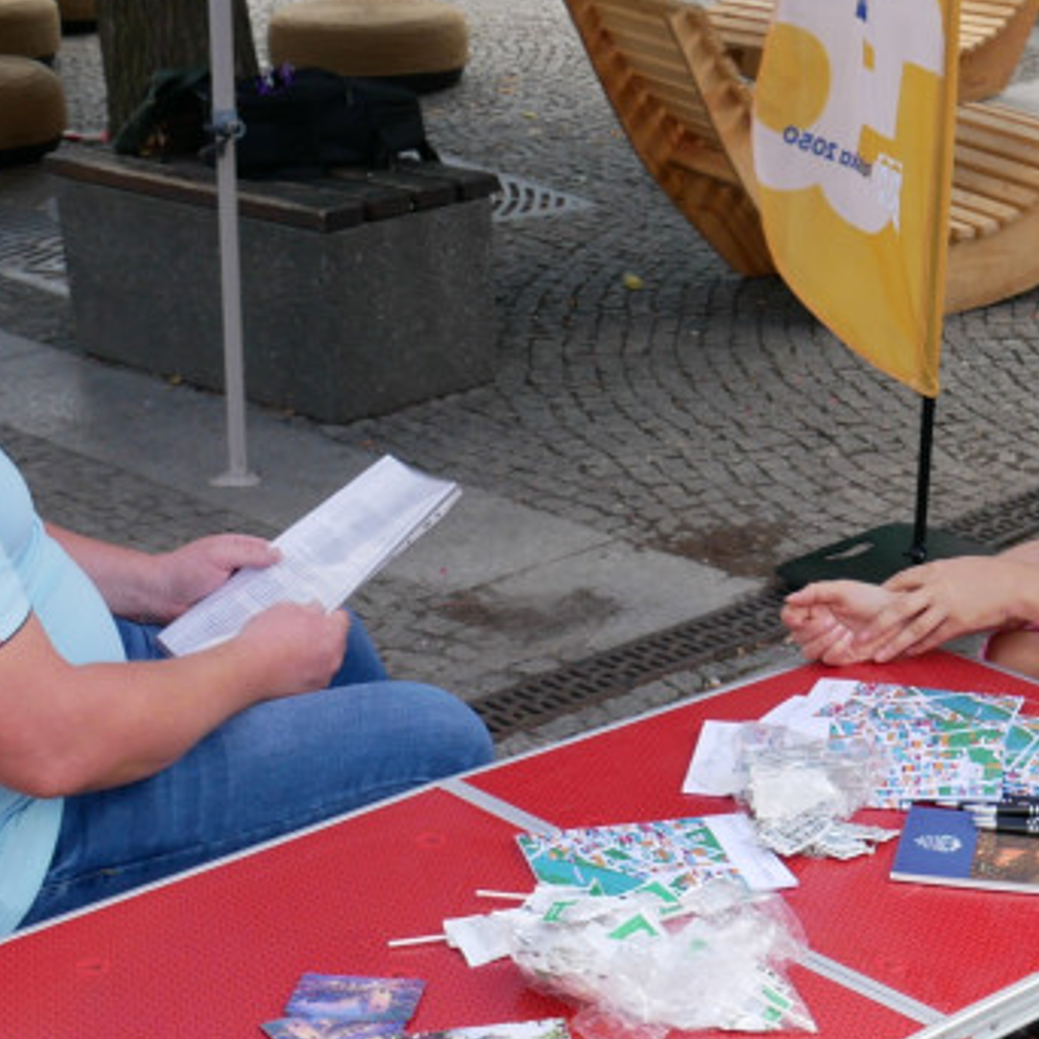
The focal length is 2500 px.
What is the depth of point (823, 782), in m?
2.699
